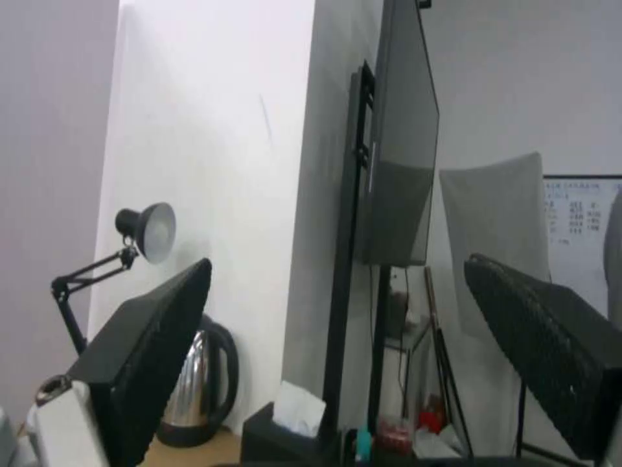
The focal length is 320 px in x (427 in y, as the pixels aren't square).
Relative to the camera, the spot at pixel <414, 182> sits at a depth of 1.107 m.
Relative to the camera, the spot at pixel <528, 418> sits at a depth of 2.505 m.
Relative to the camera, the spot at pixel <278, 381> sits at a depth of 0.835 m.
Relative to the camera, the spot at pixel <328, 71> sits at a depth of 0.938 m.
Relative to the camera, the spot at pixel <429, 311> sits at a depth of 2.694 m.
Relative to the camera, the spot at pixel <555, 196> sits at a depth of 2.207 m.
